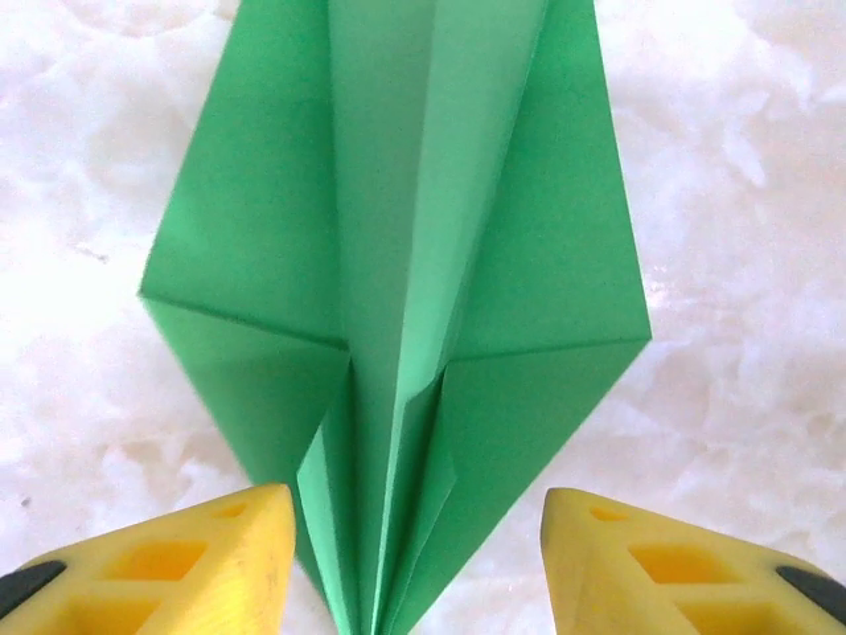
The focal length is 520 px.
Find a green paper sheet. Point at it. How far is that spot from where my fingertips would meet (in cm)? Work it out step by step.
Where the fingertips would meet: at (418, 511), depth ≈ 9.4 cm
Green paper sheet: at (391, 290), depth ≈ 10.6 cm
Forward = object depth - fingertip depth = 10.6 - 9.4 = 1.2 cm
Right of the fingertips ≈ -0.5 cm
Down from the fingertips ≈ -4.1 cm
Straight-line distance = sqrt(forward^2 + right^2 + down^2) = sqrt(1.2^2 + (-0.5)^2 + (-4.1)^2) = 4.3 cm
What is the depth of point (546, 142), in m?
0.126
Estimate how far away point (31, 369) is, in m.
0.141
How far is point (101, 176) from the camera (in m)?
0.135
